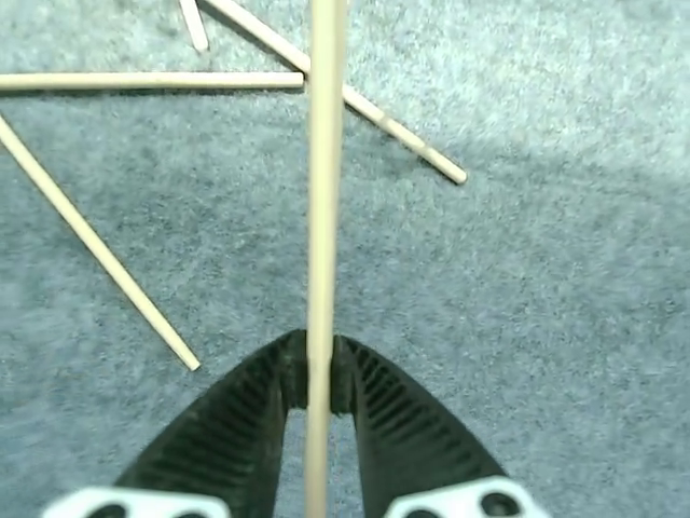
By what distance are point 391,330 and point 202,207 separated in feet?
0.324

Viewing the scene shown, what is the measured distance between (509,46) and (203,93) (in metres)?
0.135

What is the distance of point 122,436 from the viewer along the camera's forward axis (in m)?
0.210

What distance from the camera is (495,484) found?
0.254 ft

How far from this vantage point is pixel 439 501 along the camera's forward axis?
7.3 cm

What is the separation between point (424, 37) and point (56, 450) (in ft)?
0.779

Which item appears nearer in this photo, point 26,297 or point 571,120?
point 26,297

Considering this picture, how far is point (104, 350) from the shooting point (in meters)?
0.206

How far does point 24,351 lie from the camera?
20.3 cm

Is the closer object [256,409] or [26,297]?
[256,409]

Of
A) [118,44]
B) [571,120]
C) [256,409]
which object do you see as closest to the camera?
[256,409]

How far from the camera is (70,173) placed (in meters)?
0.199

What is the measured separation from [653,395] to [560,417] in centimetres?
4.9

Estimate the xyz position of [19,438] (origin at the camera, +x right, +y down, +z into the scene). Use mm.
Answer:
(-142, 75, 205)

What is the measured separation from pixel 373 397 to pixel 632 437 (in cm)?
19.4

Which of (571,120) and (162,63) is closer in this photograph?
(162,63)

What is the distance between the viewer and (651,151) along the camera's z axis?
22.9 cm

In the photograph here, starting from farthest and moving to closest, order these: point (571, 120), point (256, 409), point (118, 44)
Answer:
point (571, 120), point (118, 44), point (256, 409)

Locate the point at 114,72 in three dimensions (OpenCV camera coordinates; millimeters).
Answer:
(-98, -76, 198)

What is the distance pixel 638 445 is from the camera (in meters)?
0.239

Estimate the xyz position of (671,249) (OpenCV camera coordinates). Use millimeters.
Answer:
(150, -5, 233)

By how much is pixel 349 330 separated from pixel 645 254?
0.145 meters

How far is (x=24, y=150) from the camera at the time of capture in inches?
7.59
